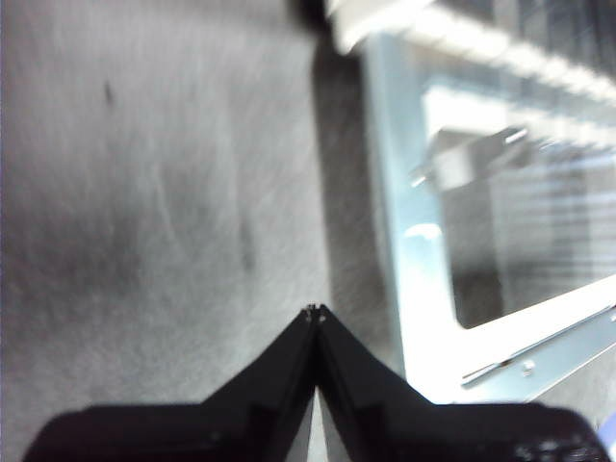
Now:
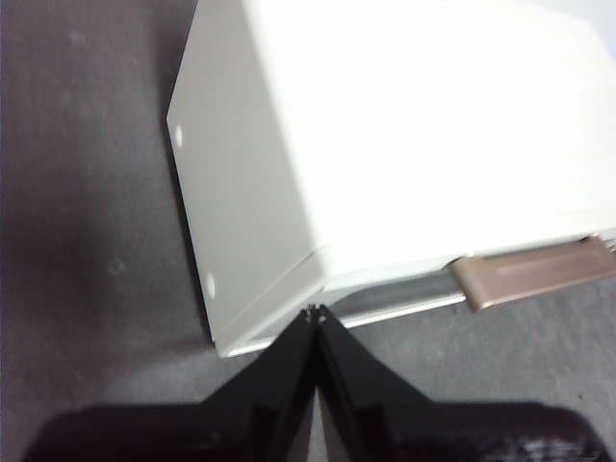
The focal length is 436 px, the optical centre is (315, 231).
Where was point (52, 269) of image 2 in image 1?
out of view
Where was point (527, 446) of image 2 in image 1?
on the gripper
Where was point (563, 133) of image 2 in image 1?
out of view
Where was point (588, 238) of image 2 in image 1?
out of view
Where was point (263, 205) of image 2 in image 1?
out of view
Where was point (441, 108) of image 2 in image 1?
out of view
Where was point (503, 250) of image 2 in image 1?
out of view
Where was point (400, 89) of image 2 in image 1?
out of view
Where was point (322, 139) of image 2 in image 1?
out of view
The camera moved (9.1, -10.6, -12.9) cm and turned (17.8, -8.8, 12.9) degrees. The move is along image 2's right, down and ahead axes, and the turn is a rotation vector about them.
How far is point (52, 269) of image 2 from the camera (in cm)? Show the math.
Same point in image 1: out of view, so can't triangulate
Depth by eye ≈ 31.6 cm
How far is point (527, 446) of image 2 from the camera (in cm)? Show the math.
Same point in image 1: it moves with the camera, so can't triangulate
Depth by eye ≈ 5.1 cm
